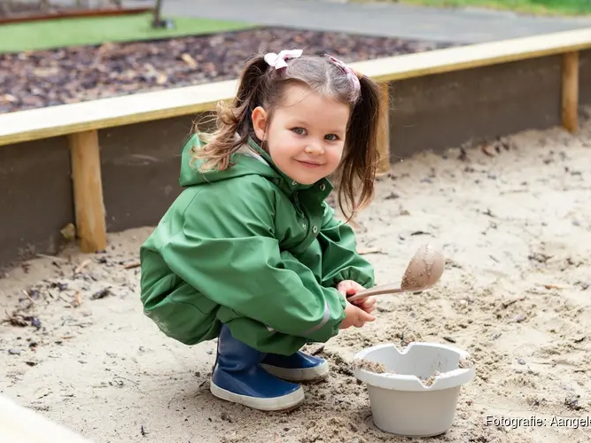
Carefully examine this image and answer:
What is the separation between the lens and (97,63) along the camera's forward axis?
259 inches

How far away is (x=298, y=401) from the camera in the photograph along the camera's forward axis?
7.55ft

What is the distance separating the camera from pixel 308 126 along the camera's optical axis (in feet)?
7.11

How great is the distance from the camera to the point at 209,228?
2.13 meters

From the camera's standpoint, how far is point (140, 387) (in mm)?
2460

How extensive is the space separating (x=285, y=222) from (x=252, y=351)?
0.33 metres

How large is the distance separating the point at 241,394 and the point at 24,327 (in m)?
0.87

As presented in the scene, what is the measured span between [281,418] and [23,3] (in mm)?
9582

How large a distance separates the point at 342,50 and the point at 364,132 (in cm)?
454

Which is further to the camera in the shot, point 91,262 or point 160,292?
point 91,262

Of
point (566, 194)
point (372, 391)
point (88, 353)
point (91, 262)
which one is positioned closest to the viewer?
point (372, 391)

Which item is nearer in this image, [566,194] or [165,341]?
[165,341]

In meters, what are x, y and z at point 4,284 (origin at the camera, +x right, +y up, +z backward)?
(-0.93, -0.20, -3.12)

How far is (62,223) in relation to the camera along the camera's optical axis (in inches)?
133

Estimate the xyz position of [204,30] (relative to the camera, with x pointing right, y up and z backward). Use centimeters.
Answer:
(-76, 159, -813)

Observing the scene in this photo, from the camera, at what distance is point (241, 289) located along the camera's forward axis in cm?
208

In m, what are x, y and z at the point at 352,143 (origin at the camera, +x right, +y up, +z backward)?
(0.14, 0.19, -2.42)

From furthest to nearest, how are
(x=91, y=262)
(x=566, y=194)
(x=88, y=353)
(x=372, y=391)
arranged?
(x=566, y=194) → (x=91, y=262) → (x=88, y=353) → (x=372, y=391)

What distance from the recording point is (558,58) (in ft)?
16.4

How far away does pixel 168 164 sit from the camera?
3619mm

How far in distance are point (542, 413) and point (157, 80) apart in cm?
408

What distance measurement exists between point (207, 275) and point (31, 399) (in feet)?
2.06

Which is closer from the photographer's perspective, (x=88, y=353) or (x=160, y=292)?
(x=160, y=292)
